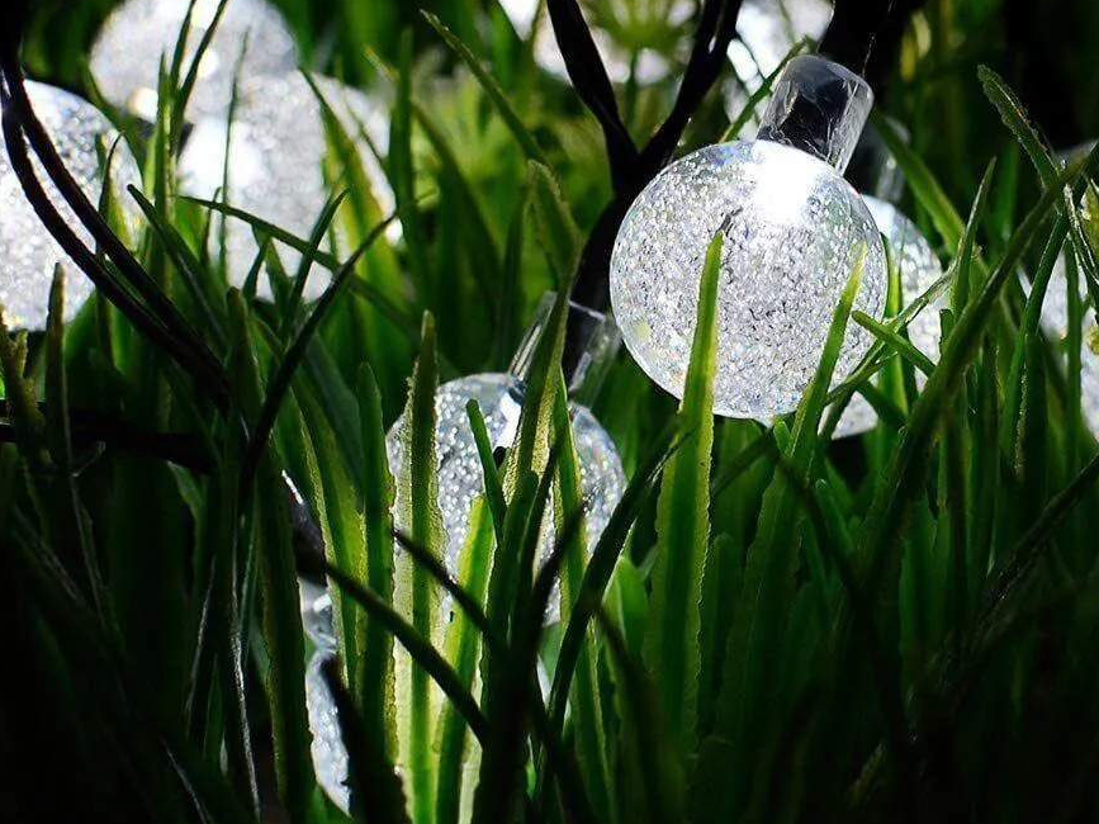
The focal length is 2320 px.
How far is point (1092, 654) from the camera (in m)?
0.201
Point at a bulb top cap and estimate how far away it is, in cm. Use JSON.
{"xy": [818, 109], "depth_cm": 20.9}
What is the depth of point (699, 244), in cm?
19.8
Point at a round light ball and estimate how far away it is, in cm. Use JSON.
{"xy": [757, 270], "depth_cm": 19.7}
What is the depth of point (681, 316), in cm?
19.8
